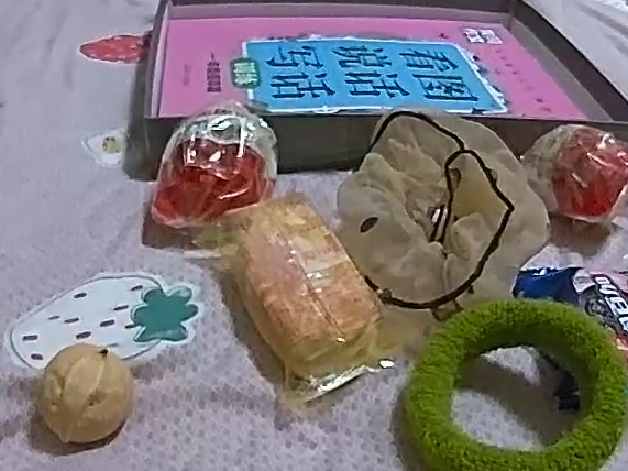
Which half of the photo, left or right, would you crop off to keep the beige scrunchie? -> Left
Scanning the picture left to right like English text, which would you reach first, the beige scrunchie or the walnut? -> The walnut
